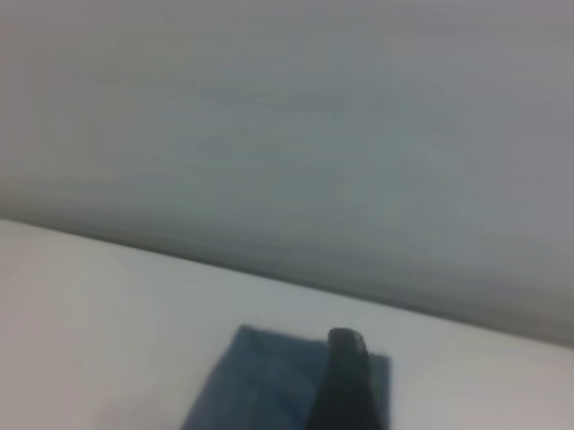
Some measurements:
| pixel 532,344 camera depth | 74.9 centimeters |
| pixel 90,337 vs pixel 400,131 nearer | pixel 400,131 |
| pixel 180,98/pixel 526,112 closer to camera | pixel 526,112 |
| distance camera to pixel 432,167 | 68.9 centimeters |
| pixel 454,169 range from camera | 68.0 centimeters |
